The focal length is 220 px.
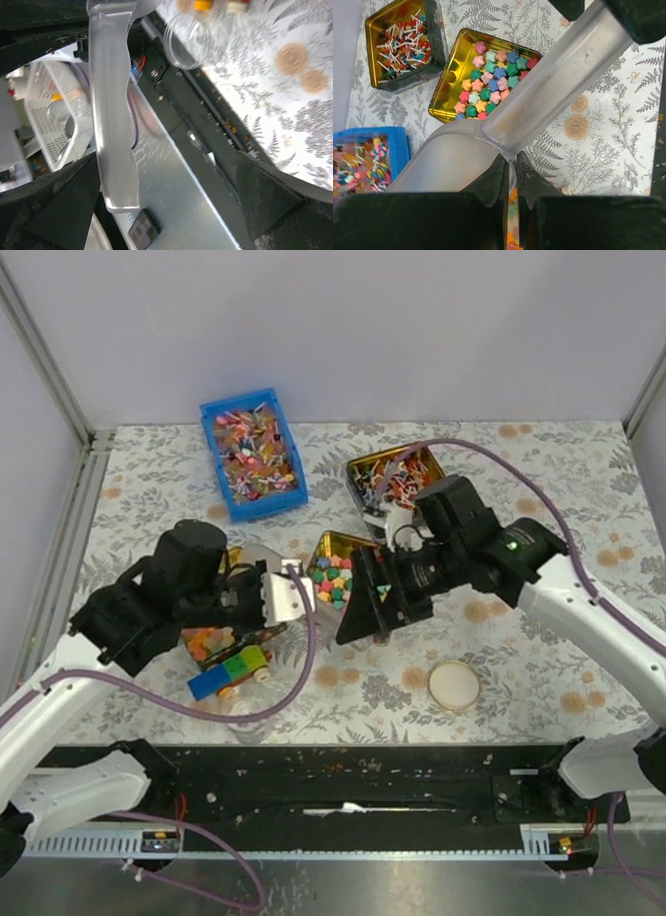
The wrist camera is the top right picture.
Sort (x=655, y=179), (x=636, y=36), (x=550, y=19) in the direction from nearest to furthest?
1. (x=636, y=36)
2. (x=655, y=179)
3. (x=550, y=19)

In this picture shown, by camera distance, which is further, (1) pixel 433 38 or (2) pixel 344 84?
(2) pixel 344 84

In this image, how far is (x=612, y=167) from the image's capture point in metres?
0.33

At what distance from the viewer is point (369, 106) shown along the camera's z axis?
22.90 inches

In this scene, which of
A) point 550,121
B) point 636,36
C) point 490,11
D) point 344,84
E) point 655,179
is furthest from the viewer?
point 344,84

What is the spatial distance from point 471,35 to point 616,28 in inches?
14.22

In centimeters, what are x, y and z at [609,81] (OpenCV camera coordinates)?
(17.2, -6.9, 33.7)

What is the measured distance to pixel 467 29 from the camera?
397 millimetres

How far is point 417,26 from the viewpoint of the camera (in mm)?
510

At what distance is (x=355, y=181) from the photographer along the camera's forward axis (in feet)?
1.62

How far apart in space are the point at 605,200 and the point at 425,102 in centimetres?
50.6

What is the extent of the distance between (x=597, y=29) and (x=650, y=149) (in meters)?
0.29

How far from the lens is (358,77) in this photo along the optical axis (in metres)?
0.61

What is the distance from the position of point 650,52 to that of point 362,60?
652 millimetres

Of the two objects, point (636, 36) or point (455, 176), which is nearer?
point (636, 36)

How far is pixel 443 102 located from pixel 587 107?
262 mm

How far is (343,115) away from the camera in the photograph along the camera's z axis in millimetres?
614

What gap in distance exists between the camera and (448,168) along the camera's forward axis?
119mm

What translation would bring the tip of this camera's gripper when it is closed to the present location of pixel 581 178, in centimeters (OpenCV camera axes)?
(12.0, 6.4, 19.6)

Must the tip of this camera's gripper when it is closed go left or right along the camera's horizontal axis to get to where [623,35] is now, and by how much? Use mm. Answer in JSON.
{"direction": "right", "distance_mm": 43}

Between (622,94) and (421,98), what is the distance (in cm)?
40.1

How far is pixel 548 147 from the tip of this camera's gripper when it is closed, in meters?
0.24

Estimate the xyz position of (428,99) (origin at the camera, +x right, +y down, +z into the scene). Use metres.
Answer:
(-0.154, -0.055, 0.499)

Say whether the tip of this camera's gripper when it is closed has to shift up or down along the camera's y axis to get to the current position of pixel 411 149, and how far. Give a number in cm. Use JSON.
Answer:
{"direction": "down", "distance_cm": 3.4}

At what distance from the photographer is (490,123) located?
11.2 cm

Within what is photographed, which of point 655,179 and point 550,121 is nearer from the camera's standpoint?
point 550,121

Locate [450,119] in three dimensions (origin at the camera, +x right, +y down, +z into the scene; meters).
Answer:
(-0.093, -0.011, 0.441)
